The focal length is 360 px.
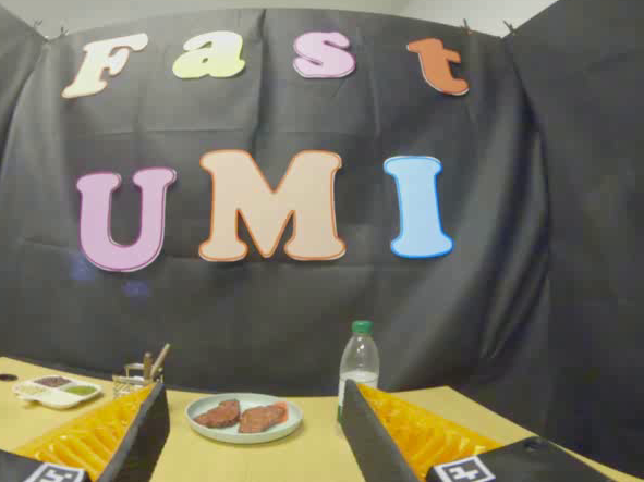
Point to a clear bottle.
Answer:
(359, 367)

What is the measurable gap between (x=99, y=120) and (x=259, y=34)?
0.637 m

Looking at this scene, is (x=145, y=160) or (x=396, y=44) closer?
(x=145, y=160)

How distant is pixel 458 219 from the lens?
919 millimetres

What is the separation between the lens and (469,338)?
840mm

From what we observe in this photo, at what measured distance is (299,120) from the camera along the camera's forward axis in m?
0.963

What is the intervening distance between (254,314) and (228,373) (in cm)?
18.7

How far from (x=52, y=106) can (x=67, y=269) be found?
69.2 cm

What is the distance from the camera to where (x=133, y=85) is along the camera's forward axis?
0.954 m

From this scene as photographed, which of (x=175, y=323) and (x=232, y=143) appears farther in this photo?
(x=232, y=143)

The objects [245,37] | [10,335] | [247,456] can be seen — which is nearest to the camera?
[247,456]

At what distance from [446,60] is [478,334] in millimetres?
1021

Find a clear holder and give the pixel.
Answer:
[136, 378]

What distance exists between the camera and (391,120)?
98.5 cm

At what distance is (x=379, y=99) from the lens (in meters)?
0.996

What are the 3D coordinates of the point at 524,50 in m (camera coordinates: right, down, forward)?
(0.802, -0.805, 0.987)

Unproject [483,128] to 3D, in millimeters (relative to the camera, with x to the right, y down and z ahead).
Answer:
(517, -396, 991)

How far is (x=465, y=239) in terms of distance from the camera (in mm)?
897

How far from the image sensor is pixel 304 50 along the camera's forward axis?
3.361 feet
